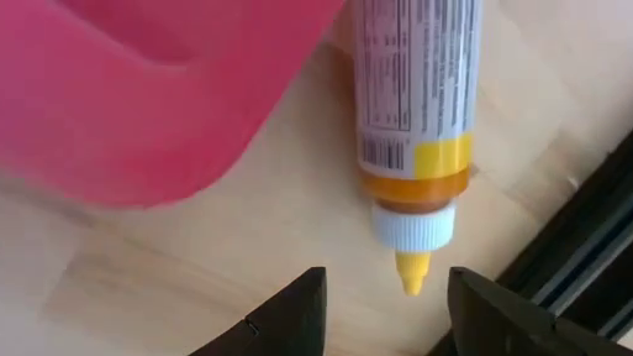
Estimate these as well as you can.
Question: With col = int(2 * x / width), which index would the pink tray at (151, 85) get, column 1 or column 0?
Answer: column 0

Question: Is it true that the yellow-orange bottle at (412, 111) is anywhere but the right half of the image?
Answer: no

